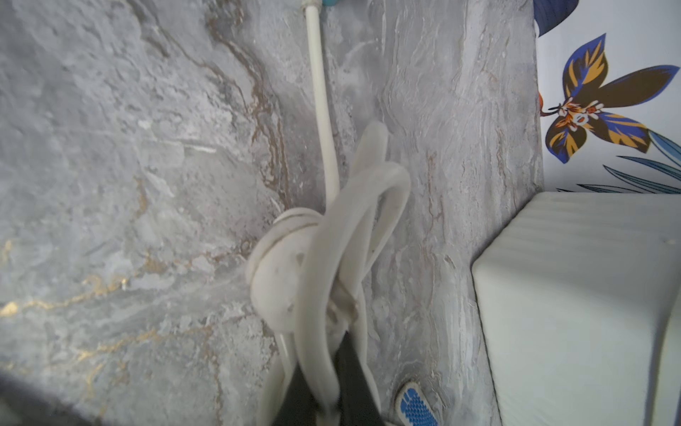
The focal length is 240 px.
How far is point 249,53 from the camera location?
0.422ft

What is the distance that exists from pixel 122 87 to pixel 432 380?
33.8 centimetres

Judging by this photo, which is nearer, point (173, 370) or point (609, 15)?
point (173, 370)

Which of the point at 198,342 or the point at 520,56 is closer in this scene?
the point at 198,342

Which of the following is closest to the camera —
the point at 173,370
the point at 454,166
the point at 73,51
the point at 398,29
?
the point at 73,51

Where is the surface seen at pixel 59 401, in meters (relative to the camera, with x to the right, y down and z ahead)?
(-0.121, 0.080, 0.106)

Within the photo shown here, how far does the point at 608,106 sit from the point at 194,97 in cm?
43.2

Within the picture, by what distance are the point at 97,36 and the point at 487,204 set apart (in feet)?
1.077

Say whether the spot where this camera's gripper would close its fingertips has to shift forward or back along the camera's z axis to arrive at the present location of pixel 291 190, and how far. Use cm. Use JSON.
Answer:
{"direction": "forward", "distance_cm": 5.5}

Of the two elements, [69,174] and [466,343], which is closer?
[69,174]

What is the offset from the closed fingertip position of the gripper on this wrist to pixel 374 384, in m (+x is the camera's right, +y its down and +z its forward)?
(0.037, 0.094, 0.116)

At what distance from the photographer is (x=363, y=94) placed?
0.546ft

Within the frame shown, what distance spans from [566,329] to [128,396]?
1.004 feet

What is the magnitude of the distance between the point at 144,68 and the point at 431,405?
0.361 metres

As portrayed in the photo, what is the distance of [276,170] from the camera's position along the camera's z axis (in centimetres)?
14.4

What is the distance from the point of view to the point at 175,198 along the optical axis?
0.119 m

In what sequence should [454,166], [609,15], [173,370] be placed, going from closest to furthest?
[173,370] < [454,166] < [609,15]

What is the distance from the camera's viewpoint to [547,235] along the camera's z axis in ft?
0.799

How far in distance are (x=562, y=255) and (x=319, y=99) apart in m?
0.249

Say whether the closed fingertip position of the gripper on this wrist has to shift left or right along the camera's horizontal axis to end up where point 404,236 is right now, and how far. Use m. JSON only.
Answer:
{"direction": "right", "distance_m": 0.063}

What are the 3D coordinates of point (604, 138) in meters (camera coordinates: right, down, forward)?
(0.339, -0.081, 0.295)

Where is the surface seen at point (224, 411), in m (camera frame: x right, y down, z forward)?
(-0.066, 0.116, 0.146)

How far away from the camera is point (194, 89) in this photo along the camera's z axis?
0.118 metres

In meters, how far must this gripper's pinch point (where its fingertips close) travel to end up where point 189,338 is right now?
0.087

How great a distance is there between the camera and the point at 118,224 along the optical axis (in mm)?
109

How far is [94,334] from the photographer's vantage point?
0.109m

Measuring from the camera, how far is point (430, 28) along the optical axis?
0.191m
